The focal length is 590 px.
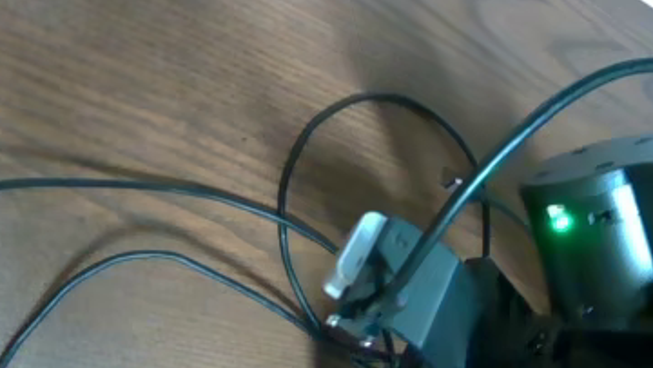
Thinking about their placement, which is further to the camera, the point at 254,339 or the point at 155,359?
the point at 254,339

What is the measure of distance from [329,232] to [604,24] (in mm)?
377

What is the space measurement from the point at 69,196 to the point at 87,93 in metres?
0.06

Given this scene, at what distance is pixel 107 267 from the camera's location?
1.039 ft

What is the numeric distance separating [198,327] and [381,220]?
0.13 metres

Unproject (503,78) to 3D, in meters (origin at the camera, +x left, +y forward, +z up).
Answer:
(-0.146, 0.499, 0.087)

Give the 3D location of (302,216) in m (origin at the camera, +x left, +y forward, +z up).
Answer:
(0.016, 0.383, -0.021)

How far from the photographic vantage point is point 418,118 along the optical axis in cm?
44.6

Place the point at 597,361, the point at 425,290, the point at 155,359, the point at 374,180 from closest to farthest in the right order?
the point at 597,361
the point at 425,290
the point at 155,359
the point at 374,180

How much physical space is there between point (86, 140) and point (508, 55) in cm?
35.2

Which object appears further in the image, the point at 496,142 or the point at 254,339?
the point at 496,142

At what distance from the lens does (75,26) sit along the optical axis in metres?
0.33

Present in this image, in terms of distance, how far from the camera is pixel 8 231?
0.964ft

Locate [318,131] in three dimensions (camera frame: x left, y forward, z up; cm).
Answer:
(0.6, 40.0, 3.5)

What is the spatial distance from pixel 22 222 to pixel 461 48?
0.35 metres

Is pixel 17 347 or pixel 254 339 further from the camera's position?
pixel 254 339

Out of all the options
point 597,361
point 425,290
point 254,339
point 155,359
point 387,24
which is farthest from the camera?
point 387,24

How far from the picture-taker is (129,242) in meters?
0.32

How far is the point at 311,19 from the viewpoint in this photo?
41.0cm

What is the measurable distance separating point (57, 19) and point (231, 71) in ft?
0.34

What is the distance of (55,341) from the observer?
297 mm

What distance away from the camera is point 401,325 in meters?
0.26

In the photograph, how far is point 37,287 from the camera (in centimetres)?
29.7
